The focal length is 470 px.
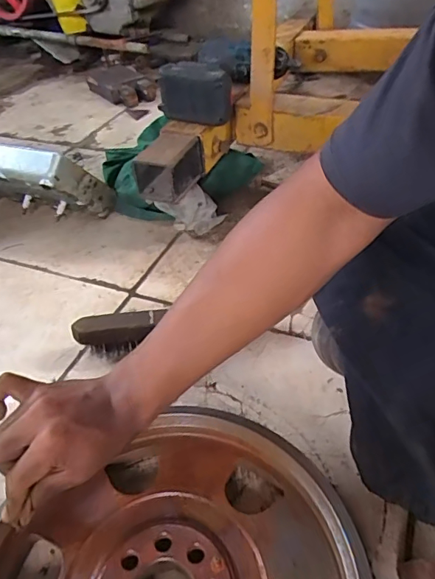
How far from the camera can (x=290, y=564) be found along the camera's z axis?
1.266 feet

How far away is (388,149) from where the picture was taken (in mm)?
295

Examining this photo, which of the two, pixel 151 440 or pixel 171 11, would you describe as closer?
pixel 151 440

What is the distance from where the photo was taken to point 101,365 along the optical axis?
0.581m

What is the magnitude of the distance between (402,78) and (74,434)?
0.347m

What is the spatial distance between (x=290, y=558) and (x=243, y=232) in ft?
0.877

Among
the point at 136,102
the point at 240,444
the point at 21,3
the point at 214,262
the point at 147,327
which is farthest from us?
the point at 21,3

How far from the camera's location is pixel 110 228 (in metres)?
0.810

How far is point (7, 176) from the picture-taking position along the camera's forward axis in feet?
2.361

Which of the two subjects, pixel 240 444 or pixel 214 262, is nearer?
pixel 214 262

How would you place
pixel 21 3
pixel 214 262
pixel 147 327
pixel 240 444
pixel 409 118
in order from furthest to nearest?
pixel 21 3
pixel 147 327
pixel 240 444
pixel 214 262
pixel 409 118

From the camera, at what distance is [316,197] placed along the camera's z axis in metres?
0.344

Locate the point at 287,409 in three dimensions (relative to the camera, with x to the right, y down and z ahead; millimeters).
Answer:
(77, 132, 524)

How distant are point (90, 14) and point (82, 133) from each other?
45.8 cm

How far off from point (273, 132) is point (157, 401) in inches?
20.16

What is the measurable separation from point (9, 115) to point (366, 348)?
3.890 ft

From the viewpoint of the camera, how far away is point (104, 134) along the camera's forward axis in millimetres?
1147

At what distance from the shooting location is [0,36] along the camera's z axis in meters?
1.490

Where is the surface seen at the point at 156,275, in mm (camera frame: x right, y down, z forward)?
(-93, -21, 722)

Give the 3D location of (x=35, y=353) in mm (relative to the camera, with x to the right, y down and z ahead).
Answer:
(-235, 82, 609)

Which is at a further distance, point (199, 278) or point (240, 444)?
point (240, 444)

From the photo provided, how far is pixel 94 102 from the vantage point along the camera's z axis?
50.22 inches

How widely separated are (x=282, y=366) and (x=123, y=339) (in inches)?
7.58
